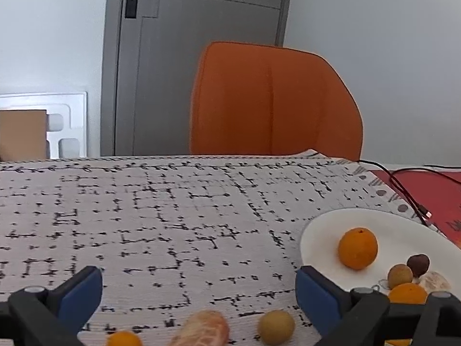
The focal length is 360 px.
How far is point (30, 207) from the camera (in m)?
0.362
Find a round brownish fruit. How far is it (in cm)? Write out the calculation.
Pixel: (275, 326)
Opposite edges: (258, 337), (293, 318)
Apparent size = √((293 − 258)² + (337 − 318)²) = 40 px
Actual size ≈ 2.8 cm
Depth = focal length × actual size ÷ apparent size = 360 × 2.8 ÷ 40 = 25.2 cm
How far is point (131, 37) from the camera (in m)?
1.507
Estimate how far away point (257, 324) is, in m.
0.262
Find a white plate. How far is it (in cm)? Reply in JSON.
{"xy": [320, 231], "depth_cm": 33.3}
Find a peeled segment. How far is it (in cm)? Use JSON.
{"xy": [200, 339], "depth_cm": 22.4}
